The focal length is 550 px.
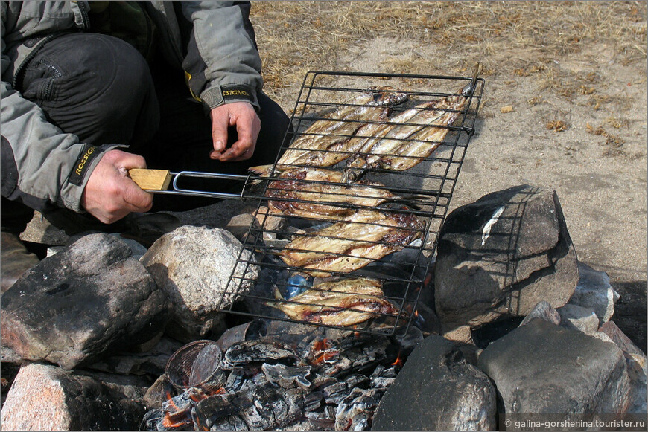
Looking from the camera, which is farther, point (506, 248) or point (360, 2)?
point (360, 2)

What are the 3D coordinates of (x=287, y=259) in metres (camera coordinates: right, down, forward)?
(-0.17, 0.20, 2.58)

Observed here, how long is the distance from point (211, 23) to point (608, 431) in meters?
3.03

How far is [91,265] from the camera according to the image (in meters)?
2.55

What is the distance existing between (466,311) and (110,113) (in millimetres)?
2247

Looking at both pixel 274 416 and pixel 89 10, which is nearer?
pixel 274 416

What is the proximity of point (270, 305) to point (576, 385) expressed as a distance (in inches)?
53.6

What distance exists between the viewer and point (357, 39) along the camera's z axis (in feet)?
20.6

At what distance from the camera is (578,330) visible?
100 inches

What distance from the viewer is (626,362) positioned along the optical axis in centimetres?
239

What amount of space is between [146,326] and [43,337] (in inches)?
16.2

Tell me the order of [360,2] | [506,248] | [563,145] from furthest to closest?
[360,2], [563,145], [506,248]

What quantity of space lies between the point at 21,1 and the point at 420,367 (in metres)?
2.73

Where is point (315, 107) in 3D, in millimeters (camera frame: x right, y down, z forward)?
(-85, -1075, 5484)

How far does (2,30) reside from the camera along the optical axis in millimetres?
2912

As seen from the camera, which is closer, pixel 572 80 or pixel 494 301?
pixel 494 301

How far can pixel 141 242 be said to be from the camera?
3570mm

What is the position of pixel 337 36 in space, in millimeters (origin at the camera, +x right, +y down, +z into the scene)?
(147, -2039, 6277)

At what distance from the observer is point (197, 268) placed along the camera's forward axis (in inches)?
107

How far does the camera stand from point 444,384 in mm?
2061

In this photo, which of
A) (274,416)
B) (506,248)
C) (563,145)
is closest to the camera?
(274,416)

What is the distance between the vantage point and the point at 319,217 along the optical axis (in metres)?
2.62

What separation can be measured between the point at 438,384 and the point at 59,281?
1701 millimetres
